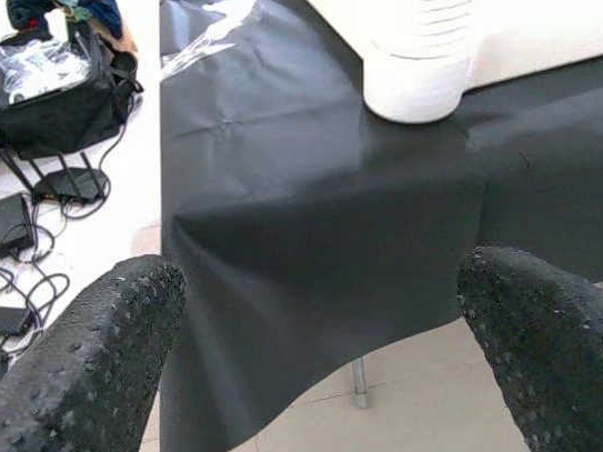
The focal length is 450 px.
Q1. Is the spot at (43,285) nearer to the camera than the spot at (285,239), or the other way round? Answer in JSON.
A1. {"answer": "spot at (285,239)"}

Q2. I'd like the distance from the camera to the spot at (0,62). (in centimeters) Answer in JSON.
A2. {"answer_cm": 132.2}

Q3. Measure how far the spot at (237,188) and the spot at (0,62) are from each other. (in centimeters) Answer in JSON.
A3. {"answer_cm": 148.6}

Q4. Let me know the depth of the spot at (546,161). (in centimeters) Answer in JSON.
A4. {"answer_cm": 22.1}

